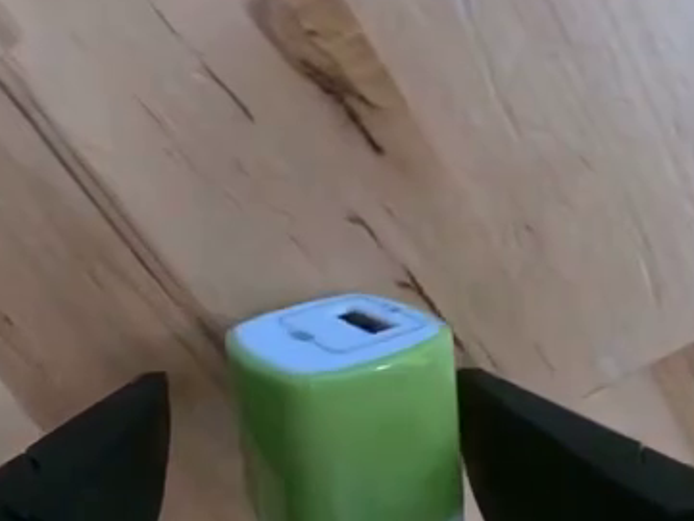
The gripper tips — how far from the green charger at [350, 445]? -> 2.5 cm
